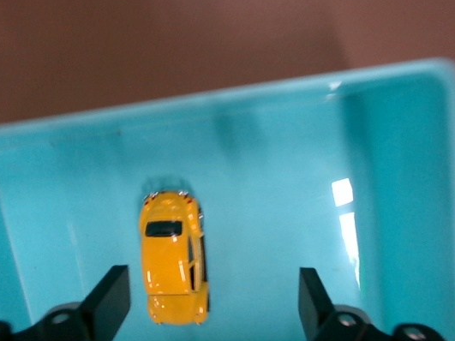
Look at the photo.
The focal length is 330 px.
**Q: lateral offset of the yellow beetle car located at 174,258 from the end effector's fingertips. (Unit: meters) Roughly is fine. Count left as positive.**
0.03

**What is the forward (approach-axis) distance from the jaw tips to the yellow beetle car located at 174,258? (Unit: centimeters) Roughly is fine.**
7

